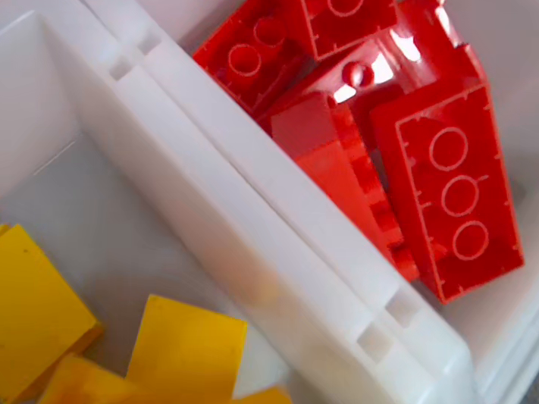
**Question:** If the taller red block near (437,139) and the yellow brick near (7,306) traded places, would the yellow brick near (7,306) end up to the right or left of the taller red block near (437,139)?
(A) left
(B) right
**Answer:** (B)

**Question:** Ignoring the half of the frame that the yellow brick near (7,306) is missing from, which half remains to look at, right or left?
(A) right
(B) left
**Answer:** (B)

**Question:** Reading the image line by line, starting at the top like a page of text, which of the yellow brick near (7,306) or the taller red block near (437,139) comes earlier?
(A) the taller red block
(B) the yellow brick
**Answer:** (A)

